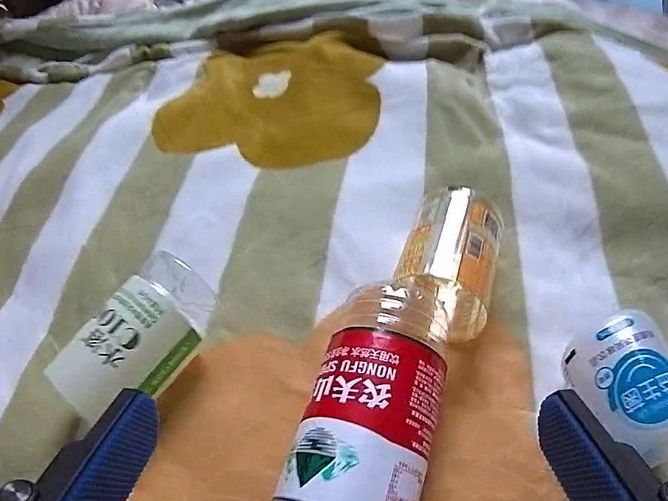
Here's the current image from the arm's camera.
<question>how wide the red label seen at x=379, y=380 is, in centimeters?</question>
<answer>5.7 cm</answer>
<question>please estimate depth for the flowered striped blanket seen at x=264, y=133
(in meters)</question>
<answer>0.395 m</answer>
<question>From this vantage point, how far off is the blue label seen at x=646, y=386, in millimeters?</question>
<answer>162 mm</answer>
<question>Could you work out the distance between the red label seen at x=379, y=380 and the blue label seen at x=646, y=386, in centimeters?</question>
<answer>12.2 cm</answer>
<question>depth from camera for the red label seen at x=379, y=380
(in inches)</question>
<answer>7.5 in</answer>
